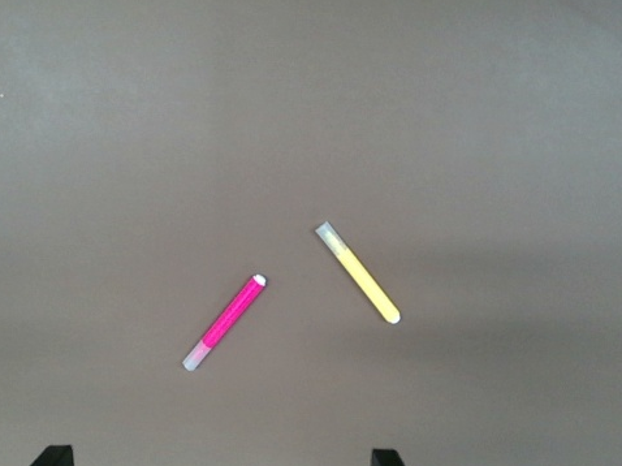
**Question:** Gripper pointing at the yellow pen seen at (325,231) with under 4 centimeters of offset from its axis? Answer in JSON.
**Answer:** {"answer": false}

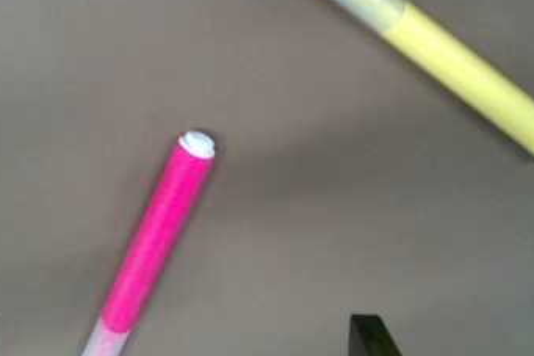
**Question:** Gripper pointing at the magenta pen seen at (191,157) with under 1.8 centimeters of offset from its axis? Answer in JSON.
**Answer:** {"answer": false}

